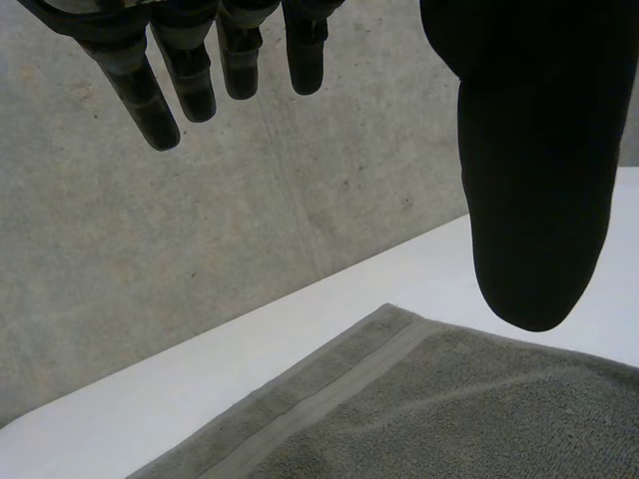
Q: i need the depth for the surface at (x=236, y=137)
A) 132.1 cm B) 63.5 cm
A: B)
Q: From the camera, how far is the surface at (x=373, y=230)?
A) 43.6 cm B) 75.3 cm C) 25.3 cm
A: B)
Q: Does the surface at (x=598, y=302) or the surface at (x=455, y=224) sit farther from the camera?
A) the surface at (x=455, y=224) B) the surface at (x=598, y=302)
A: A)
